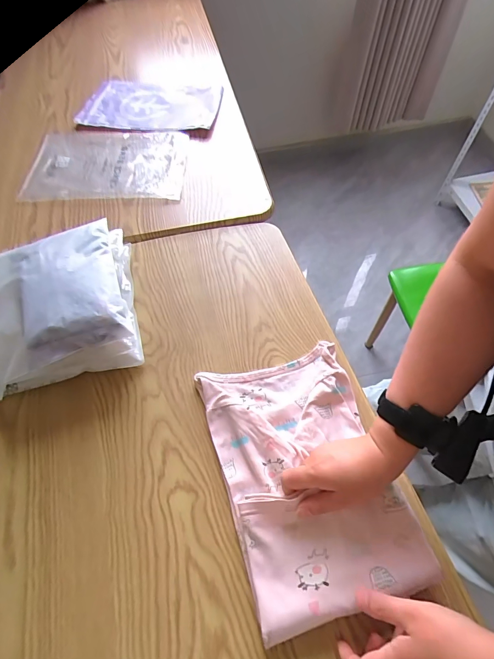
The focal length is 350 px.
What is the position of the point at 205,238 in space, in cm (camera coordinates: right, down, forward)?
(-7.5, -16.4, 62.7)

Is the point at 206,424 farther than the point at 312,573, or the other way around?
the point at 206,424

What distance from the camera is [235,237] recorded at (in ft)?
2.068

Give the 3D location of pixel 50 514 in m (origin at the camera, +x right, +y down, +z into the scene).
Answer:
(-0.232, 0.219, 0.410)

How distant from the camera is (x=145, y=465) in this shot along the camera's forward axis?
43.5 cm

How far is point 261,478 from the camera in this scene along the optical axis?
1.367 ft

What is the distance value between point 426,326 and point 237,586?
1.096 ft

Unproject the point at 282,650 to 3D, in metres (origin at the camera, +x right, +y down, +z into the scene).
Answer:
(0.036, 0.320, 0.346)

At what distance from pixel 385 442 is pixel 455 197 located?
1647 millimetres

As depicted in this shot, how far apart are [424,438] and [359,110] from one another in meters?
1.911

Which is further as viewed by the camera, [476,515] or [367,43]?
[367,43]

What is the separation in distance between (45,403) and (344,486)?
39.5cm

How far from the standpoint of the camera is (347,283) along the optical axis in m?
1.523

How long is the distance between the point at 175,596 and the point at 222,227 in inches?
21.43

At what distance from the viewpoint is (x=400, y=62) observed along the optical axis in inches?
62.62

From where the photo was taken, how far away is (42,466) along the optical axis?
438 millimetres

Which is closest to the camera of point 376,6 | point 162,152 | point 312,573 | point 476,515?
point 312,573

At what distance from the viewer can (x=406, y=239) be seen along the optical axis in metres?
1.623

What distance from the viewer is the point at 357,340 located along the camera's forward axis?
1.346 m

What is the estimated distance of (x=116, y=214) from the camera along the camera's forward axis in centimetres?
66.1

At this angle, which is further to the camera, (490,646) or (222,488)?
(222,488)

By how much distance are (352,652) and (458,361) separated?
291 millimetres

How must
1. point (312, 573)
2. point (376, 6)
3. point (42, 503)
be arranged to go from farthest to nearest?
point (376, 6), point (42, 503), point (312, 573)
